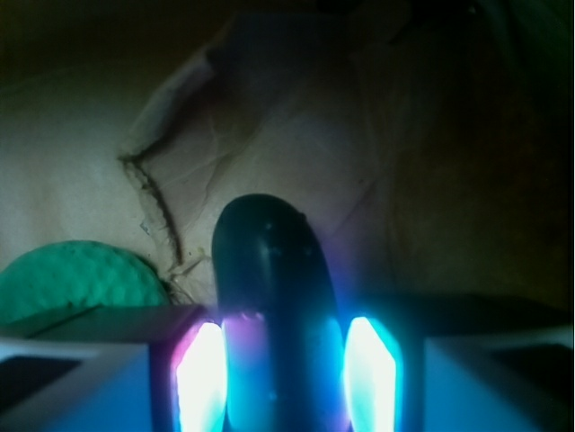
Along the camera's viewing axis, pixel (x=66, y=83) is 0.065 metres out.
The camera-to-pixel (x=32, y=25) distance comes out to 0.063 metres.
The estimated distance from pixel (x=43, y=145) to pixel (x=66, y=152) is 0.006 metres.
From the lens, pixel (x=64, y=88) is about 0.065 metres away.
